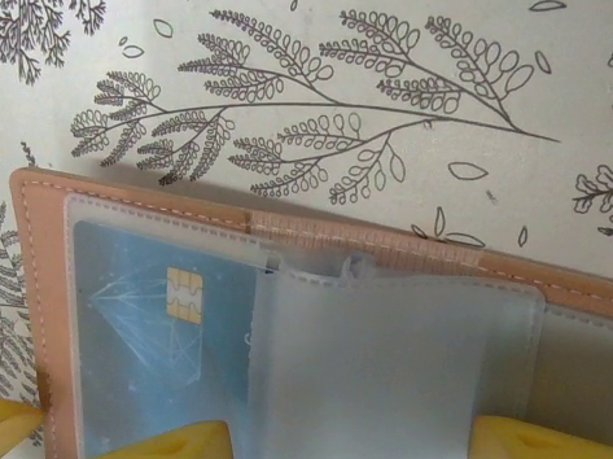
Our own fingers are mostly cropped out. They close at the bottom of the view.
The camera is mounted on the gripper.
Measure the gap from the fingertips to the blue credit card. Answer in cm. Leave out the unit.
4.7
